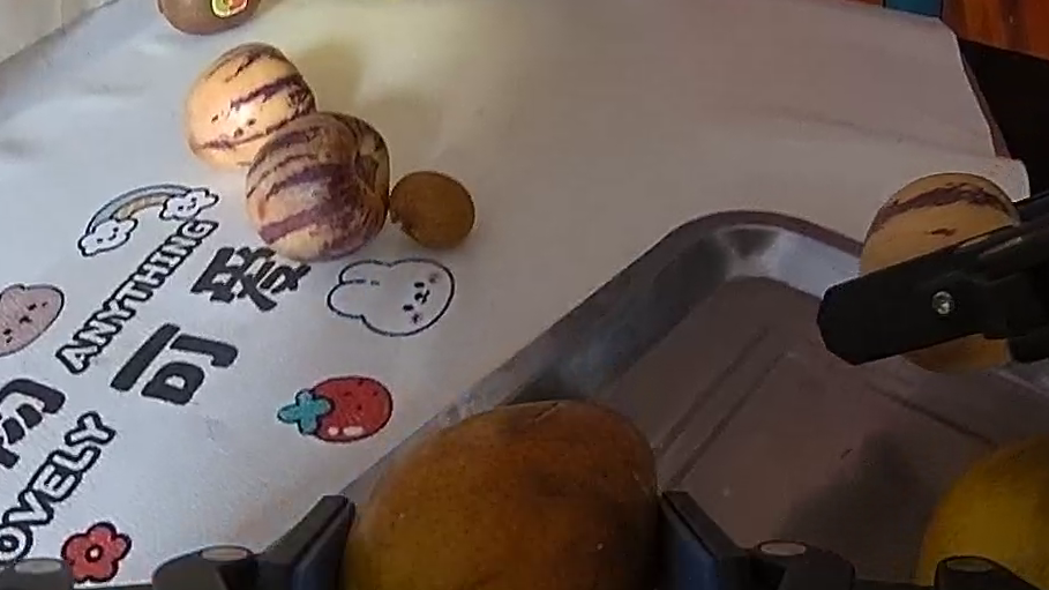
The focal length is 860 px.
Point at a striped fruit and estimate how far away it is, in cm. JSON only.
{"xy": [253, 91], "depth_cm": 30.8}
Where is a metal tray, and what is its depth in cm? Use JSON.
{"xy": [792, 441], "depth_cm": 22.8}
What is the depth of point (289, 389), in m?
0.241
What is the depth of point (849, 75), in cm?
43.4
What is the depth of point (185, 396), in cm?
23.8
